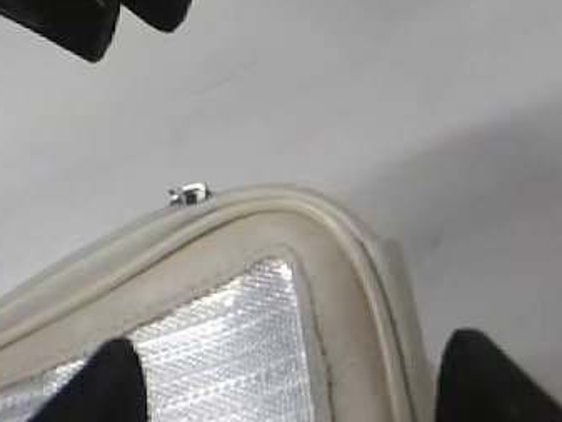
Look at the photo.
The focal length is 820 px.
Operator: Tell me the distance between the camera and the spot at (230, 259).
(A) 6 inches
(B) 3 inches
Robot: A
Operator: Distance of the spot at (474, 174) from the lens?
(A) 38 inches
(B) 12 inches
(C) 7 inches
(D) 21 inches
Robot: B
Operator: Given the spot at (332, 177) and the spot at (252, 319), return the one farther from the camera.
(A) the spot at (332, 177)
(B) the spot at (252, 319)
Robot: A
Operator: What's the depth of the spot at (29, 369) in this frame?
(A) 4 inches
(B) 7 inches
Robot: B
